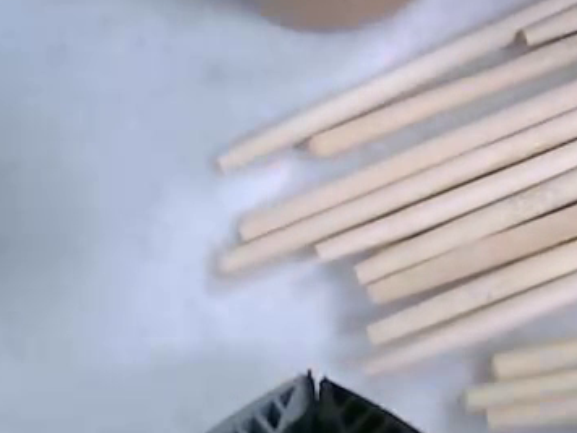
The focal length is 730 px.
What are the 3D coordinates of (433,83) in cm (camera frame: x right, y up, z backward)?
(2.9, 2.7, -14.9)

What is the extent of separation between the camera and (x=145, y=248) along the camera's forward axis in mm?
154

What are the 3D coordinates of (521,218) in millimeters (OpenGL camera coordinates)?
(44, 0, -136)

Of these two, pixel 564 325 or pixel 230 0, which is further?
pixel 230 0

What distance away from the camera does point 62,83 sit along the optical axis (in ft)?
0.543

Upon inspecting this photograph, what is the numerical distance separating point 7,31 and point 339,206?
85 millimetres

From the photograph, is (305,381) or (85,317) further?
(85,317)

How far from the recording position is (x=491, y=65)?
0.480ft

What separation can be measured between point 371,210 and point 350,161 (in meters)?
0.013

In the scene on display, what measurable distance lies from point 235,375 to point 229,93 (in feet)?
0.192

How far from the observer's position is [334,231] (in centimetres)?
14.4

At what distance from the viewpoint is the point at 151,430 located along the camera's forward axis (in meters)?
0.146

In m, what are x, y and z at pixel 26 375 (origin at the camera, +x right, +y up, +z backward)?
(-0.053, -0.032, -0.153)

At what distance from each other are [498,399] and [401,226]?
38mm

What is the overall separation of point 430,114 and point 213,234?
0.164ft

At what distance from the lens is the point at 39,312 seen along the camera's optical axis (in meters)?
0.156

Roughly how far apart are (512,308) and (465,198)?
0.075 ft

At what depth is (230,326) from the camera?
0.482 ft

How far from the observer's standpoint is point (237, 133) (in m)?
0.155

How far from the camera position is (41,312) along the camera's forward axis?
15.5 cm
